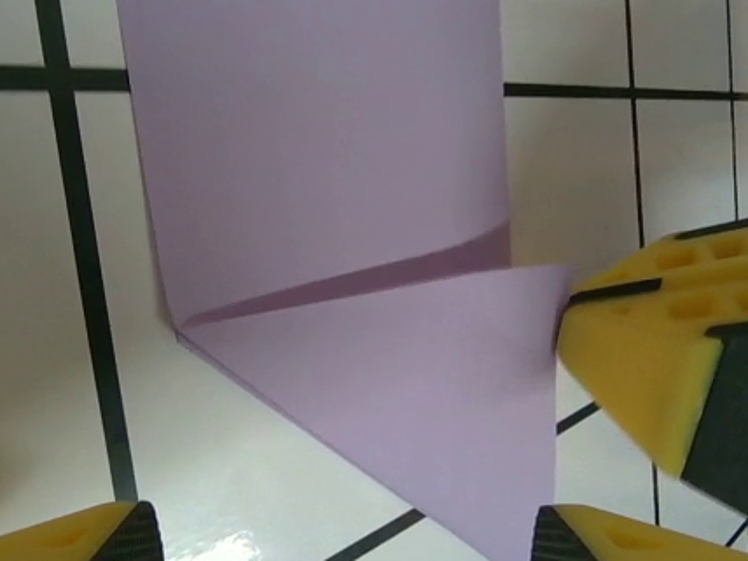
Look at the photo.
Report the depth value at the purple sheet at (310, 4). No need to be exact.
About 0.14 meters.
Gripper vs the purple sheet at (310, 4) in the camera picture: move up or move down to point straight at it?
Needs to go up.
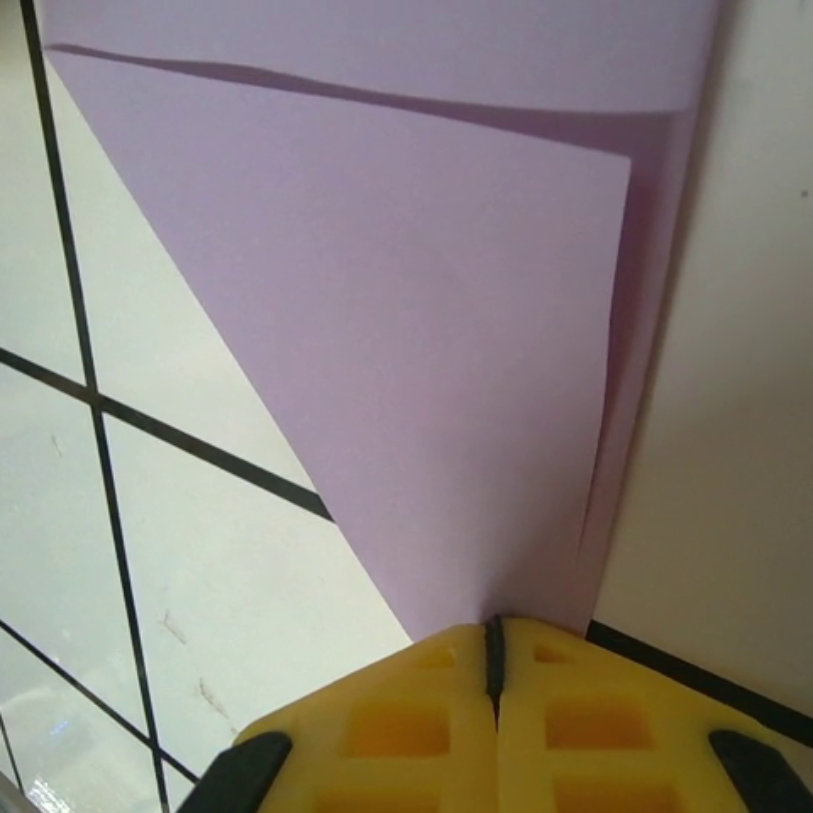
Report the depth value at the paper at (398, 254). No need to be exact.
About 0.08 meters.
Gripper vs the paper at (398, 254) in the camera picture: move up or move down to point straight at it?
Needs to go up.
